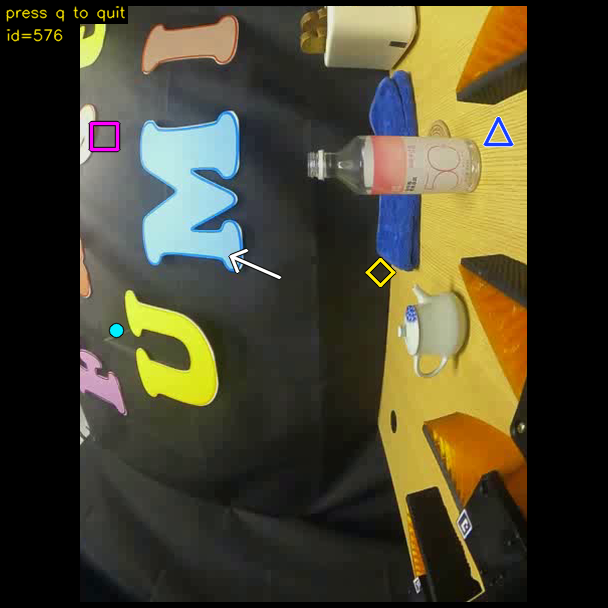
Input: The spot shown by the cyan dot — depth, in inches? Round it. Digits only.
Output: 33
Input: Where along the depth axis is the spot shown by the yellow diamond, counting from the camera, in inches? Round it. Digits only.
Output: 28
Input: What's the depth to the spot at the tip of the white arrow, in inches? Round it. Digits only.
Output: 28
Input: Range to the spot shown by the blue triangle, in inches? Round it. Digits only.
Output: 8
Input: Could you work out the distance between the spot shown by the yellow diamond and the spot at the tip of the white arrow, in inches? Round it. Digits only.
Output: 15
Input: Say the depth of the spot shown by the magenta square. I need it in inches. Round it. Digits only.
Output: 26
